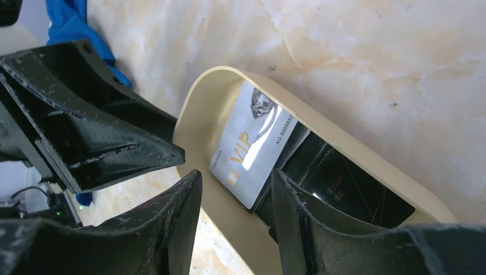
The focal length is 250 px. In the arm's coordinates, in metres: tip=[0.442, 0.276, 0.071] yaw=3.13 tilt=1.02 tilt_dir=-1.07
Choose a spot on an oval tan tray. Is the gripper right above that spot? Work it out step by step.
Oval tan tray: pixel (208, 104)
Going straight down, the gripper lands at: (268, 166)
Error right in the picture ≈ -0.052 m
Error up in the picture ≈ 0.046 m
Picture right, in the arm's axes = (cos(yaw), sin(yaw)) = (cos(3.13), sin(3.13)) = (-1.000, 0.012)
Picture up, in the arm's axes = (-sin(yaw), cos(yaw)) = (-0.012, -1.000)
Move = error right · picture right + error up · picture up = -0.052 · (-1.000, 0.012) + 0.046 · (-0.012, -1.000) = (0.051, -0.047) m
Goal = tip + move = (0.442, 0.276) + (0.051, -0.047) = (0.493, 0.229) m
Length of the move = √(0.051² + (-0.047)²) = 0.069 m
Lined up (within 0.02 m)? 0.069 ≥ 0.02, so no
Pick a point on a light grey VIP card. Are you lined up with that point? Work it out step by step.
Light grey VIP card: pixel (260, 124)
Going straight down, the gripper lands at: (268, 166)
Error right in the picture ≈ -0.006 m
Error up in the picture ≈ 0.030 m
Picture right, in the arm's axes = (cos(yaw), sin(yaw)) = (cos(3.13), sin(3.13)) = (-1.000, 0.012)
Picture up, in the arm's axes = (-sin(yaw), cos(yaw)) = (-0.012, -1.000)
Move = error right · picture right + error up · picture up = -0.006 · (-1.000, 0.012) + 0.030 · (-0.012, -1.000) = (0.006, -0.030) m
Goal = tip + move = (0.442, 0.276) + (0.006, -0.030) = (0.448, 0.246) m
Length of the move = √(0.006² + (-0.030)²) = 0.031 m
Lined up (within 0.02 m)? 0.031 ≥ 0.02, so no
